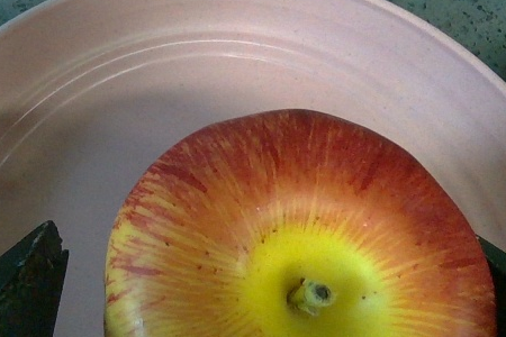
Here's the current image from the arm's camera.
Do we move right or left to line up with the plate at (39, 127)? Use a full sentence. To line up with the plate, the gripper must shift left.
Tell me the gap between the fingertips and the apple. Use a full sentence. From the fingertips, the distance to the apple comes to 30 millimetres.
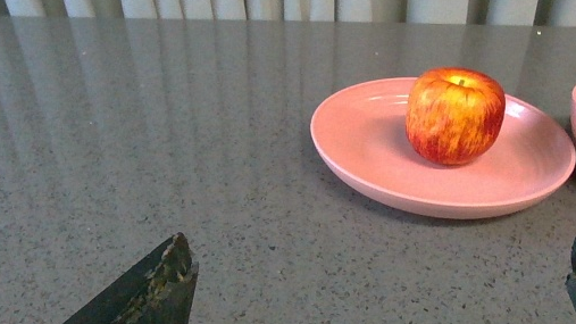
Do we move right or left to line up with the apple? Use a full sentence. To line up with the apple, the gripper must shift right.
Tell me the gap between the fingertips and the plate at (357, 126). Use a full sentence. From the fingertips, the distance to the plate comes to 282 millimetres.
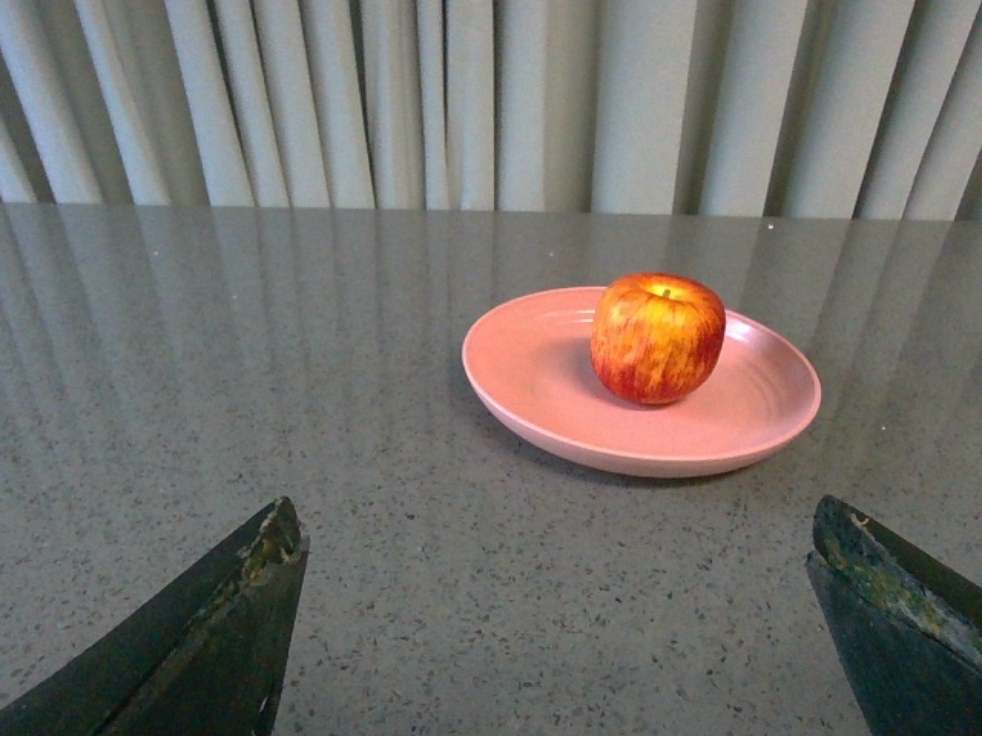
Do we move right or left to line up with the apple? Use a full sentence. To line up with the apple, the gripper must shift right.
Tell me the gap between the fingertips and the plate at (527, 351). Use a full sentence. From the fingertips, the distance to the plate comes to 285 millimetres.
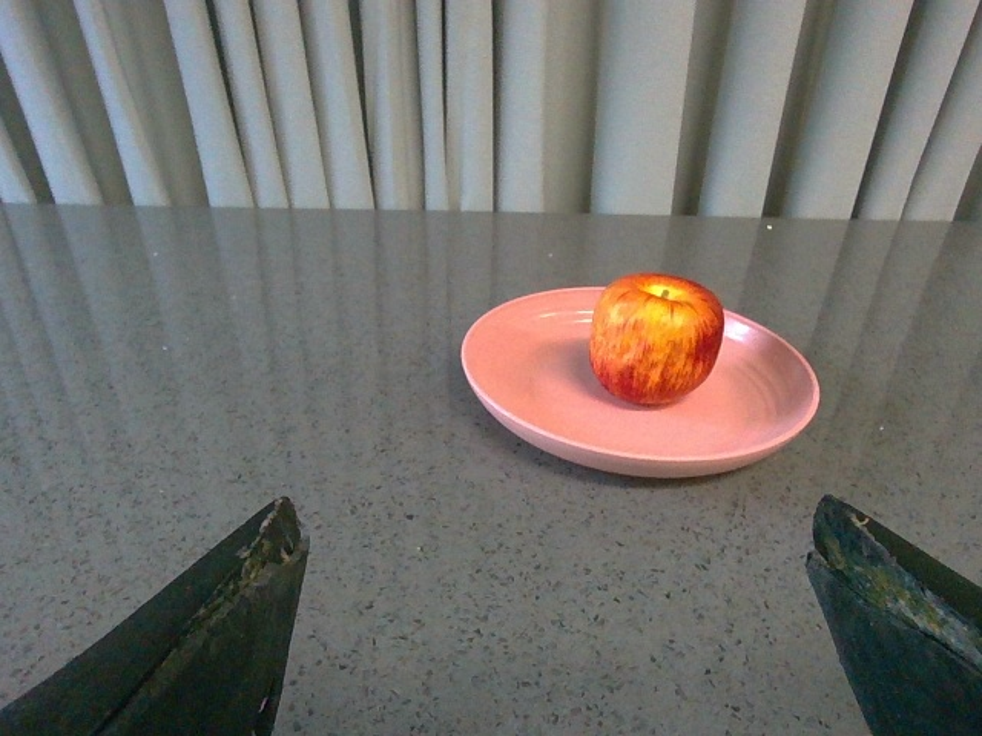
Do we move right or left to line up with the apple? Use a full sentence. To line up with the apple, the gripper must shift right.
Tell me the gap between the fingertips and the plate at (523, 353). Use a full sentence. From the fingertips, the distance to the plate comes to 283 millimetres.
